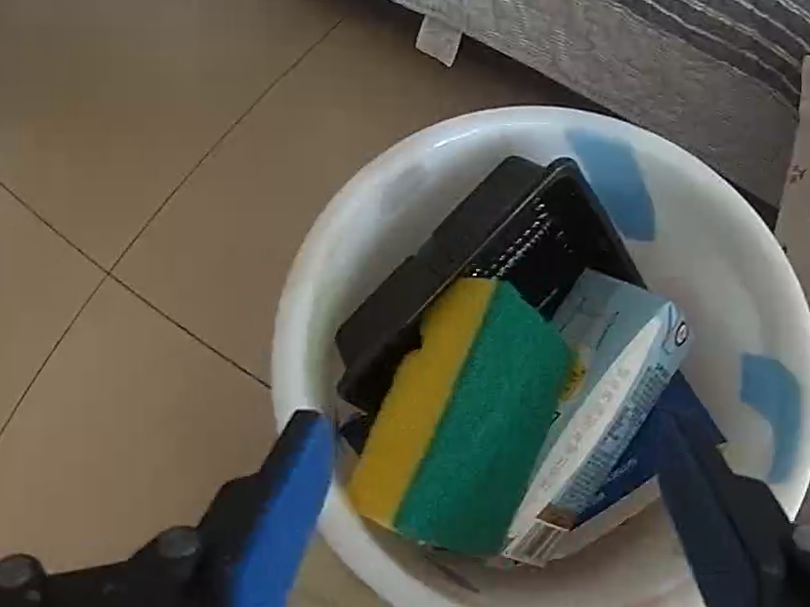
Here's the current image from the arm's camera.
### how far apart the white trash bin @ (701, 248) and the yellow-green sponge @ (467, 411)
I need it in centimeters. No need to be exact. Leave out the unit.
12

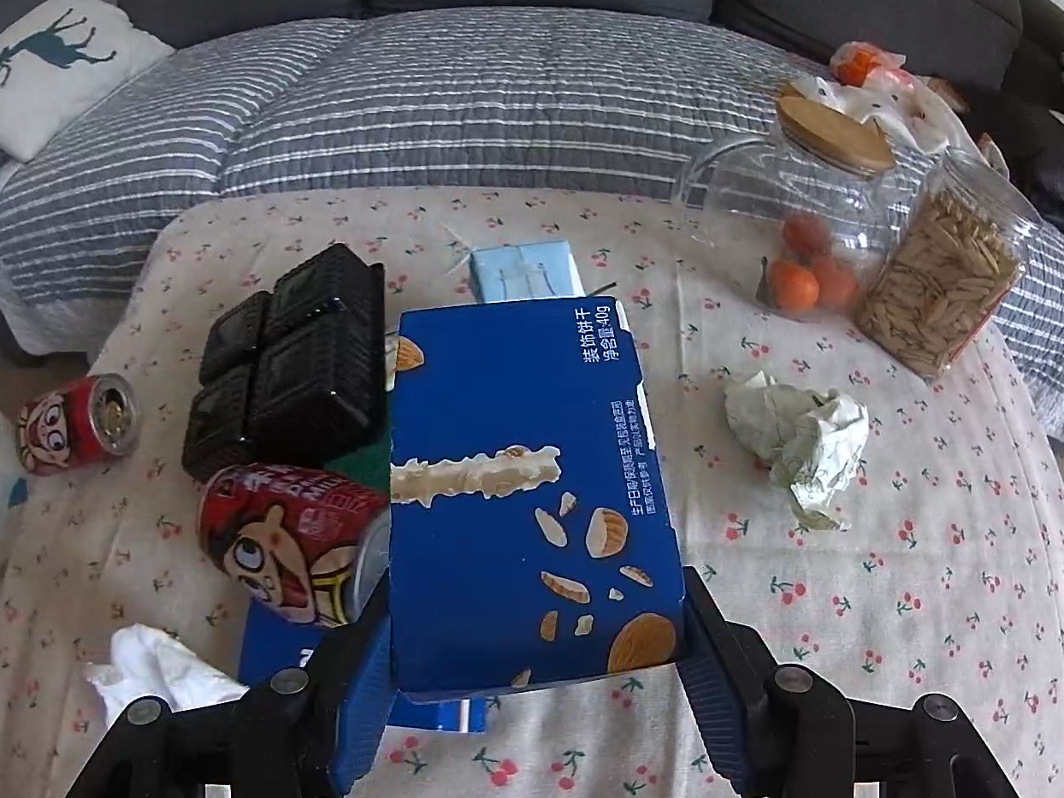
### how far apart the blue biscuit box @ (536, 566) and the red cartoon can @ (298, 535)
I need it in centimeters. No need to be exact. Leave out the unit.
11

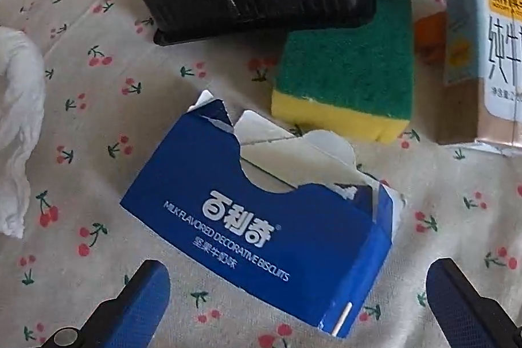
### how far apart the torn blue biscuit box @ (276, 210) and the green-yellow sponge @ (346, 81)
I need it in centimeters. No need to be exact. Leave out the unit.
6

